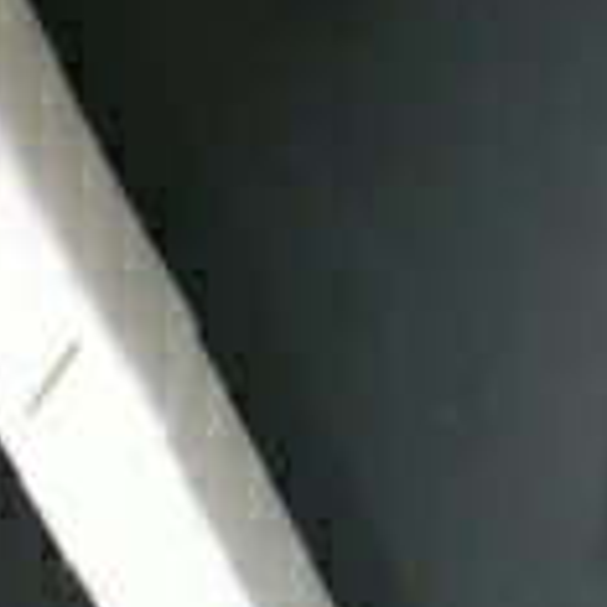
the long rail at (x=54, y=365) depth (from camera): 14 cm.
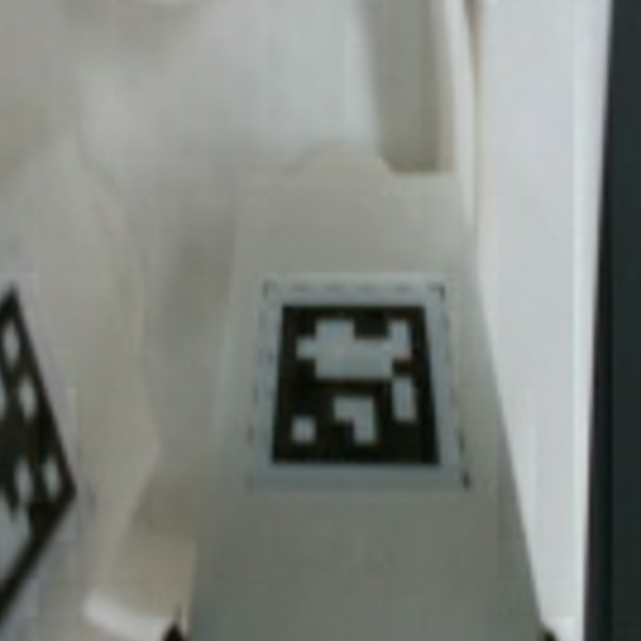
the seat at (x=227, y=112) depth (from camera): 15 cm.
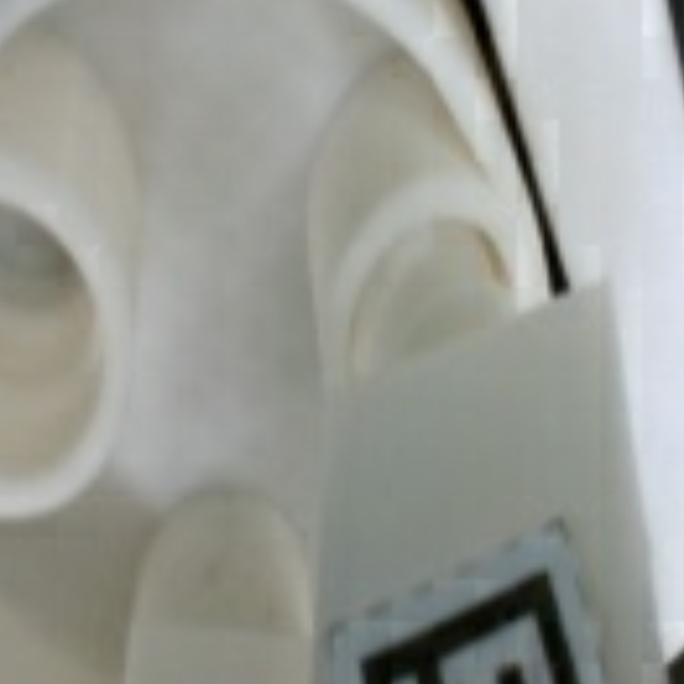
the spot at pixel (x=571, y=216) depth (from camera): 11 cm.
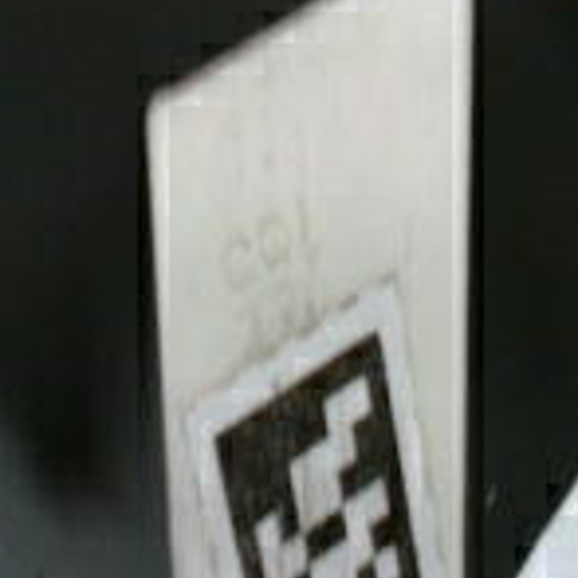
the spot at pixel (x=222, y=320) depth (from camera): 7 cm.
